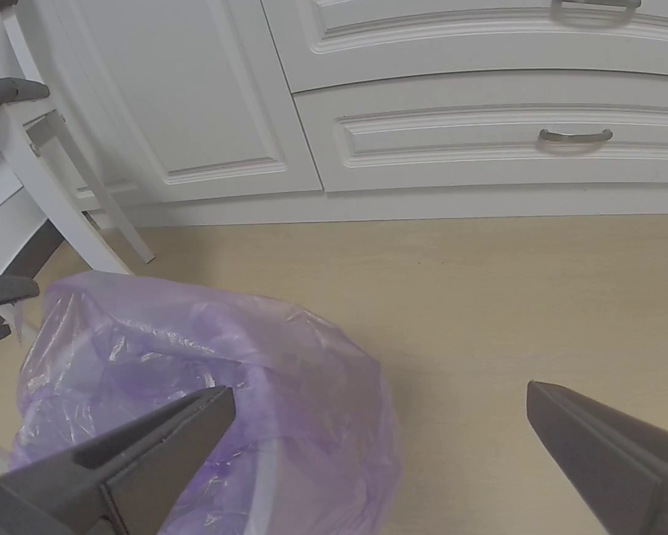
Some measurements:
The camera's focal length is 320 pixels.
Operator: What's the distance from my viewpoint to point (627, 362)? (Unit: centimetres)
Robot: 29.6 centimetres
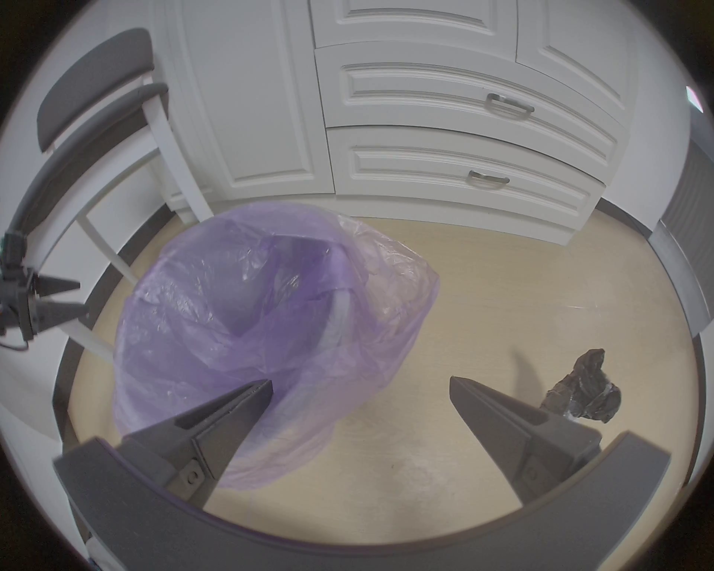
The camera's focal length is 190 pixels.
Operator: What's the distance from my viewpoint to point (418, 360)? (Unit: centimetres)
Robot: 31.6 centimetres
